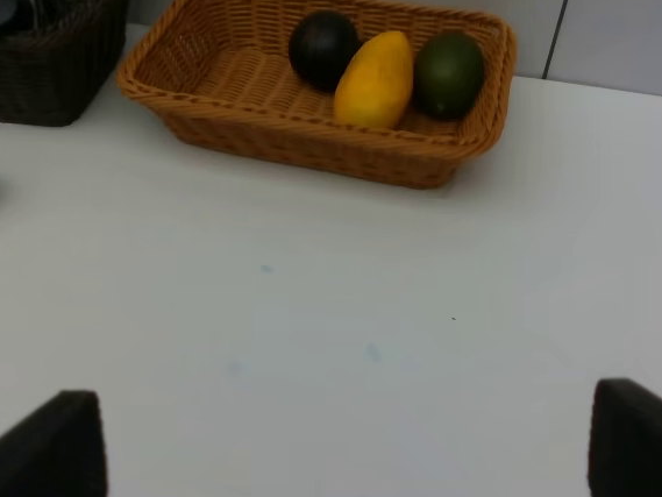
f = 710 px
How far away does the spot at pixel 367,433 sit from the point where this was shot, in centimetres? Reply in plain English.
From the look of it, the spot at pixel 367,433 is 41.5 cm from the camera.
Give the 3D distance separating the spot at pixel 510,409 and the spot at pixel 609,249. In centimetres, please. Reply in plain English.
distance from the spot at pixel 510,409 to the spot at pixel 609,249 is roughly 16.3 cm
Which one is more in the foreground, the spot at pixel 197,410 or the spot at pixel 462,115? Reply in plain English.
Comparing how far the spot at pixel 197,410 and the spot at pixel 462,115 are from the camera, the nearer is the spot at pixel 197,410.
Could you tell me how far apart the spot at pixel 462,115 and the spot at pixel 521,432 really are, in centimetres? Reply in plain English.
Going straight from the spot at pixel 462,115 to the spot at pixel 521,432 covers 28.2 cm.
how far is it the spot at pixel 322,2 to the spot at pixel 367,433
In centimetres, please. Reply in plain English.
The spot at pixel 322,2 and the spot at pixel 367,433 are 39.1 cm apart.
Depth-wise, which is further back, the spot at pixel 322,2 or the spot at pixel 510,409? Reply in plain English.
Measured from the camera, the farther of the spot at pixel 322,2 and the spot at pixel 510,409 is the spot at pixel 322,2.
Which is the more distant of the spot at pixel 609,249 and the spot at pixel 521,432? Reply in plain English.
Of the two, the spot at pixel 609,249 and the spot at pixel 521,432, the farther is the spot at pixel 609,249.
